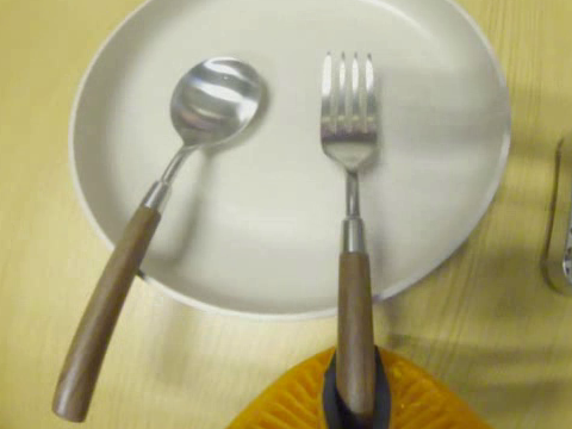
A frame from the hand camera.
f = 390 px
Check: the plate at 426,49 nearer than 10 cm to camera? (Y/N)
N
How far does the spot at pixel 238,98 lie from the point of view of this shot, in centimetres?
18.6 cm
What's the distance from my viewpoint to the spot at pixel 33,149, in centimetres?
20.4 cm
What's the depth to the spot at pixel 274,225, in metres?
0.179 m
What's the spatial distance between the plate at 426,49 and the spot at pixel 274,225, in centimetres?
13.8 cm
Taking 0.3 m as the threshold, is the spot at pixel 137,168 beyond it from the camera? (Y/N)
N
